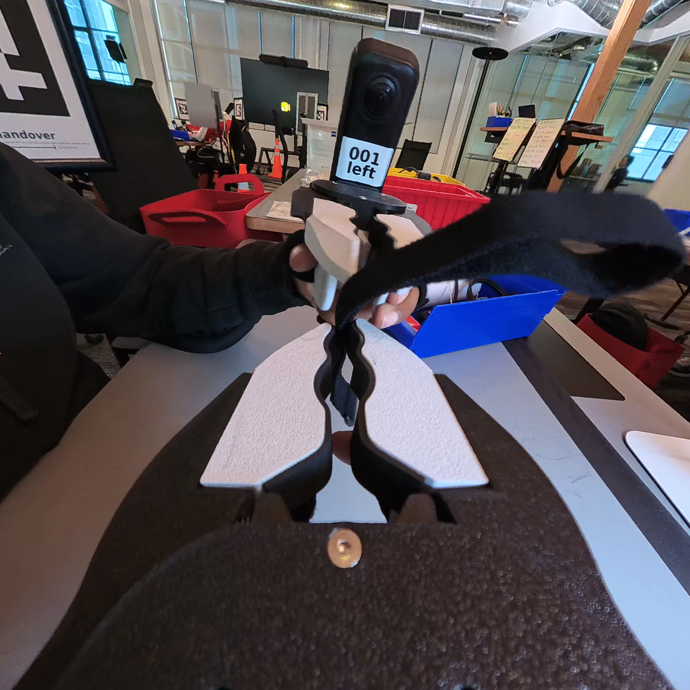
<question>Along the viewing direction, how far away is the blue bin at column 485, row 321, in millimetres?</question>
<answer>Close to 438 millimetres.</answer>
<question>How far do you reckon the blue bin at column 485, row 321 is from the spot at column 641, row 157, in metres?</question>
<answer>Somewhere around 6.328 metres.</answer>
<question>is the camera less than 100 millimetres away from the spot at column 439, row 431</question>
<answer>yes</answer>
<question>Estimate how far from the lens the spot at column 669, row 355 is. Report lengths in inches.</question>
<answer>Roughly 58.9 inches.</answer>
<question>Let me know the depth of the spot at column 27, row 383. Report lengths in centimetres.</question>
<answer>That's 26.3 centimetres.</answer>
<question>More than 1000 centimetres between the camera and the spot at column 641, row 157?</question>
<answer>no</answer>
